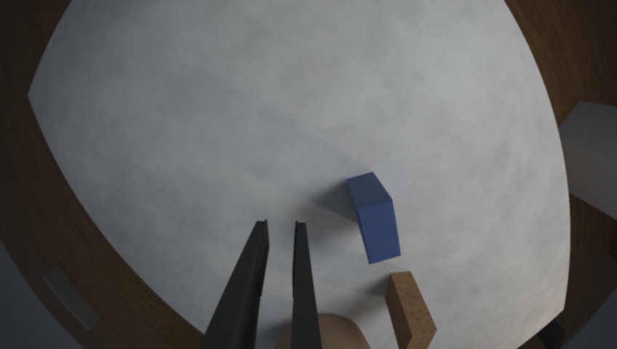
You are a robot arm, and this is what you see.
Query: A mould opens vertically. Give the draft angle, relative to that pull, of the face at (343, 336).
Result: 11 deg
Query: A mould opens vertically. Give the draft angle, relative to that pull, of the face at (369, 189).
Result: 0 deg
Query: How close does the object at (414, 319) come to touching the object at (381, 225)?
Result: 88 millimeters
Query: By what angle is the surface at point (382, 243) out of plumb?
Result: 90 deg
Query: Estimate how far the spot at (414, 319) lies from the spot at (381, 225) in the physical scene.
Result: 129 millimeters
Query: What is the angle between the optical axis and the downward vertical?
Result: 17 deg
